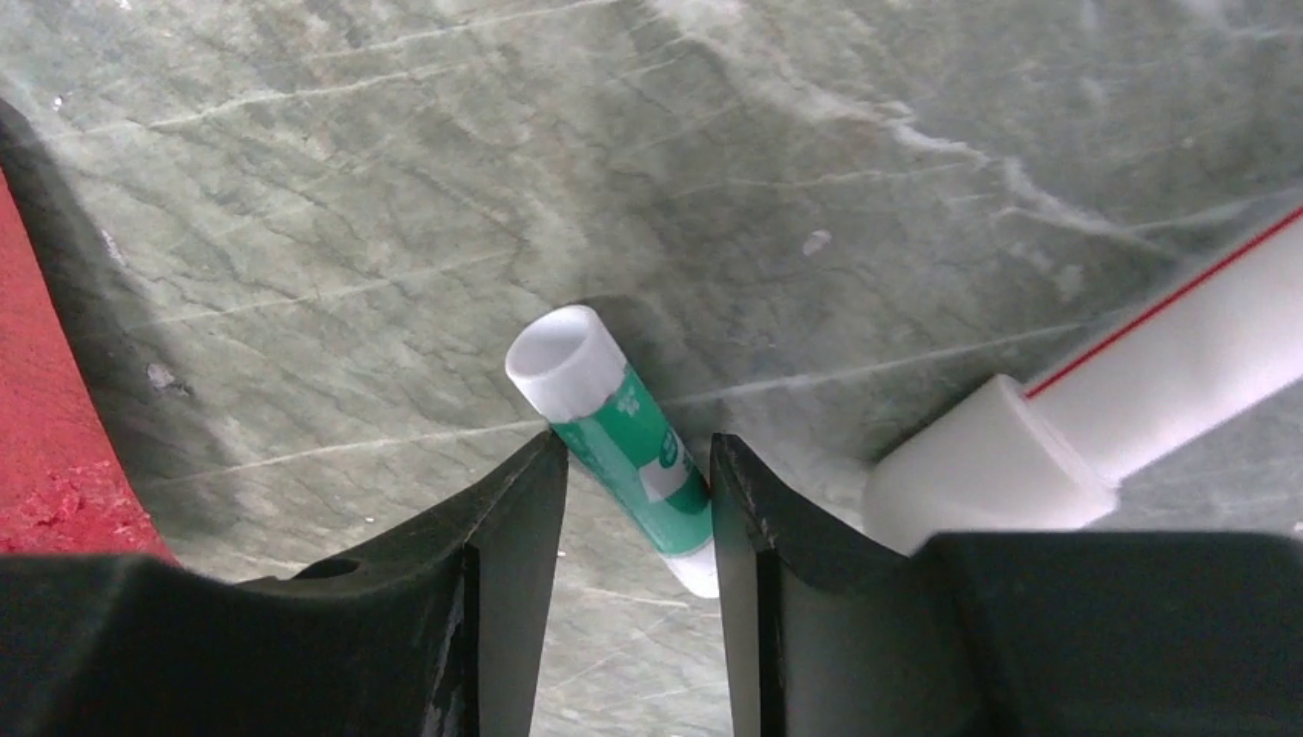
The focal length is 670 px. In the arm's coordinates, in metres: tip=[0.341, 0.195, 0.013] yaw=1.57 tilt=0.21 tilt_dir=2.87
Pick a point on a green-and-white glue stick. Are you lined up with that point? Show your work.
Green-and-white glue stick: at (615, 423)
Spot straight below the gripper: (637, 449)
Error right in the picture ≈ -0.004 m
Error up in the picture ≈ 0.020 m
Picture right, in the arm's axes = (cos(yaw), sin(yaw)) = (cos(1.57), sin(1.57)) = (0.001, 1.000)
Picture up, in the arm's axes = (-sin(yaw), cos(yaw)) = (-1.000, 0.001)
Move = error right * picture right + error up * picture up = -0.004 * (0.001, 1.000) + 0.020 * (-1.000, 0.001) = (-0.020, -0.004) m
Target = tip + move = (0.341, 0.195) + (-0.020, -0.004) = (0.321, 0.191) m
Distance to move = sqrt((-0.020)^2 + (-0.004)^2) = 0.02040 m
Lined up (within 0.02 m)? 0.02040 >= 0.02, so no
